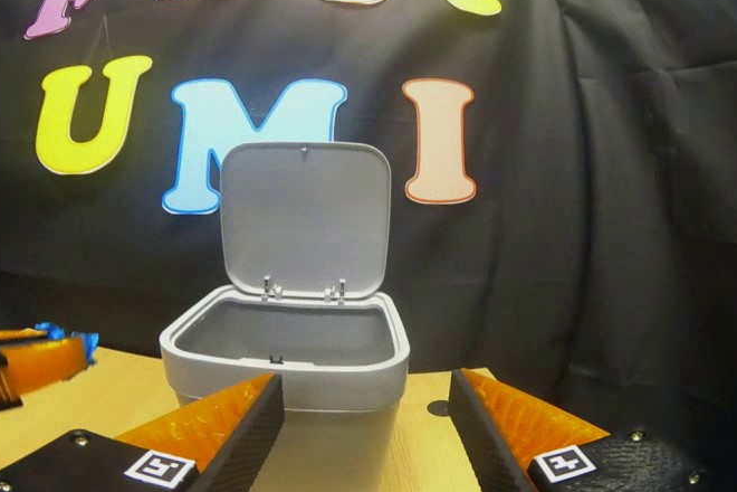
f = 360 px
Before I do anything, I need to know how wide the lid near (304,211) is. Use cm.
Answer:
I'd say 18.7 centimeters.
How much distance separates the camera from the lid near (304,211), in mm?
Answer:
The camera is 381 millimeters from the lid near (304,211).
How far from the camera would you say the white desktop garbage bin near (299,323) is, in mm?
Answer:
It's about 395 millimeters away.
